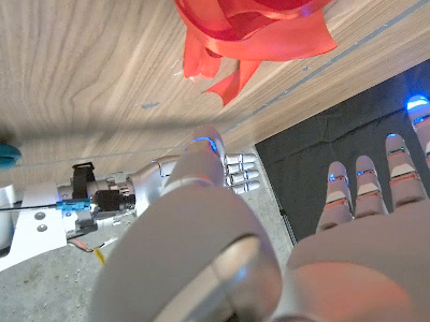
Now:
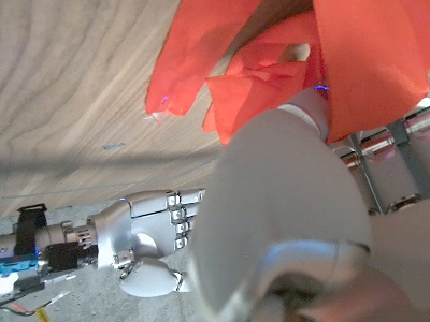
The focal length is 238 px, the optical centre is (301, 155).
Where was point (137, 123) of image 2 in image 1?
[168, 80]
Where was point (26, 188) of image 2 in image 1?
[86, 149]
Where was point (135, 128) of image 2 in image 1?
[167, 85]
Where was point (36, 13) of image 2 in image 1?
out of view
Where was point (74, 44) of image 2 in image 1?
out of view
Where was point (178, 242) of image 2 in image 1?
hidden
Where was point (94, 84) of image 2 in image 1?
[130, 38]
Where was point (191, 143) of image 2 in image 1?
[216, 103]
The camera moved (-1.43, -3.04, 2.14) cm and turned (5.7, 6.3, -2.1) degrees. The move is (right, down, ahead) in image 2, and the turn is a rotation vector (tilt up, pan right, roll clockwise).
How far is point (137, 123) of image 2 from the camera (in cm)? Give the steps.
Match in image 1: (168, 80)
Lens distortion: small, but non-square pixels can throw off triangulation
Estimated depth: about 25.5 cm
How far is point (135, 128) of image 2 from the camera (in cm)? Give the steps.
Match in image 1: (167, 85)
Lens distortion: small, but non-square pixels can throw off triangulation
Estimated depth: about 26.2 cm
